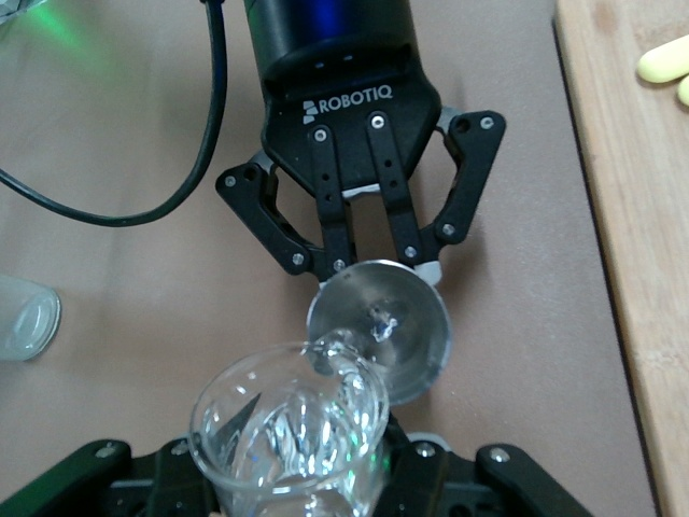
the surface at x=437, y=462 z distance from camera: 10.5 cm
pixel of the jigger: x=379, y=322
